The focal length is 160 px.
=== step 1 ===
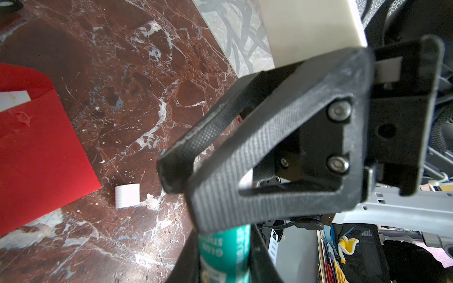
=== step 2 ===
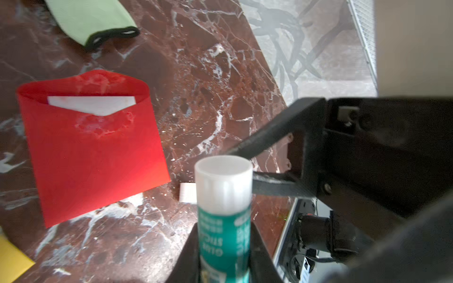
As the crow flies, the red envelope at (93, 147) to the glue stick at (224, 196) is seven inches.
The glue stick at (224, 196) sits two inches from the camera.
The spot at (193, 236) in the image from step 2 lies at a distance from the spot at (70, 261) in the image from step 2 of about six inches.
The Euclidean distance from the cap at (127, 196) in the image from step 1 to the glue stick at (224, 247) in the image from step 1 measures six inches.
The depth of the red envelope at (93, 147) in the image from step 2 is six inches.
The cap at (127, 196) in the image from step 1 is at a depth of seven inches.
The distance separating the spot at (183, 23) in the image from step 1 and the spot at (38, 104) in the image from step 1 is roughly twelve inches.
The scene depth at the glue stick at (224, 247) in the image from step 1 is two inches.
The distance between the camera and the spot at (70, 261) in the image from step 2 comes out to five inches.
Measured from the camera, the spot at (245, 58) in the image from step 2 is fifteen inches away.
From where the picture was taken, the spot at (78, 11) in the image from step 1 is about eight inches away.
